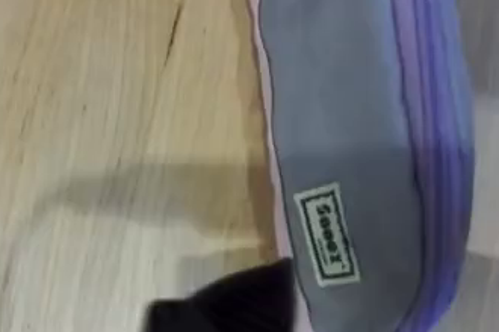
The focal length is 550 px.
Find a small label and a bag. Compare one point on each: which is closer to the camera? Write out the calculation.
Small label: at (319, 201), depth ~ 21.6 cm
Bag: at (366, 92), depth ~ 19.0 cm
Comparison: 19.0 < 21.6
Closer: bag
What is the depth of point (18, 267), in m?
0.270
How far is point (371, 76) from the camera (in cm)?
18.8
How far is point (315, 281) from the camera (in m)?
0.232
